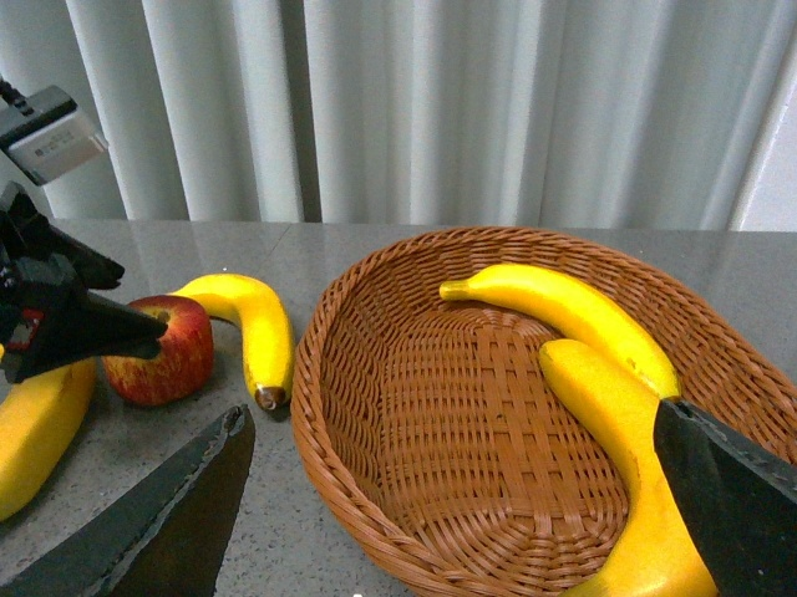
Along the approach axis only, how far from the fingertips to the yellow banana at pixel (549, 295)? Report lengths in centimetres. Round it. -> 26 cm
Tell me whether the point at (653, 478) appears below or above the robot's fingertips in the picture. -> below
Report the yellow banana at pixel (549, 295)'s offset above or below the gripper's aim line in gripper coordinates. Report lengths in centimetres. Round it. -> down by 11 cm
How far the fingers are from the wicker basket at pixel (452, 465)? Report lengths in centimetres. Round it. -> 19 cm
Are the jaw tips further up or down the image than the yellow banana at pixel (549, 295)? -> down
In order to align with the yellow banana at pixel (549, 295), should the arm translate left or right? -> right
